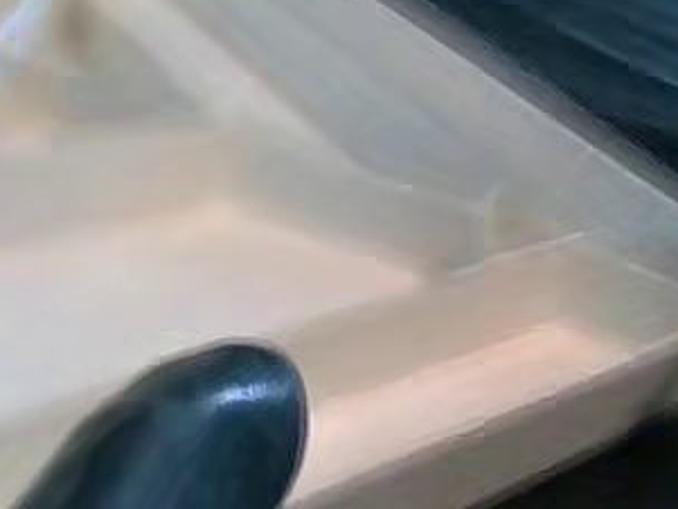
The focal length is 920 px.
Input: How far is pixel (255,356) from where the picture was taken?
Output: 9.2 centimeters
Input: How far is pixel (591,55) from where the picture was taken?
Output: 43.6 centimeters
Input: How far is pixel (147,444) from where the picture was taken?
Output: 7.2 centimeters
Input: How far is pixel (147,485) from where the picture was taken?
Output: 6.9 centimeters
